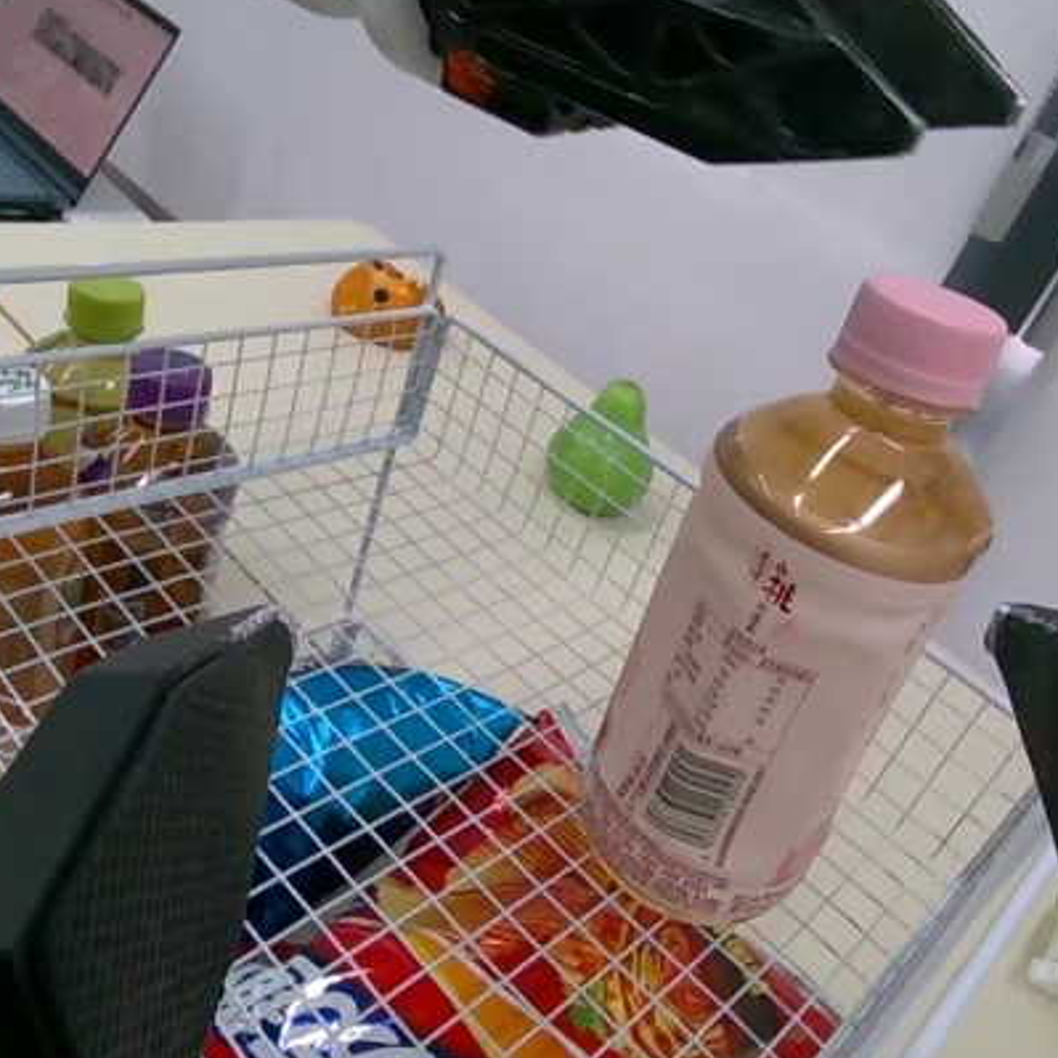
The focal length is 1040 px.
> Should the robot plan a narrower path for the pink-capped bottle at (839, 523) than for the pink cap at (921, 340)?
No
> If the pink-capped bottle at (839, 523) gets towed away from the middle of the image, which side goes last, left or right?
Left
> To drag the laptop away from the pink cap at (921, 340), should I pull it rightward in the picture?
No
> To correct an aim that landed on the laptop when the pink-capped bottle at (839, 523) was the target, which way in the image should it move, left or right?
Right
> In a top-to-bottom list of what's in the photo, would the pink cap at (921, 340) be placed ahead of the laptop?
No
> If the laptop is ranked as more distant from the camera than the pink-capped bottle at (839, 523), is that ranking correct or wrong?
Correct
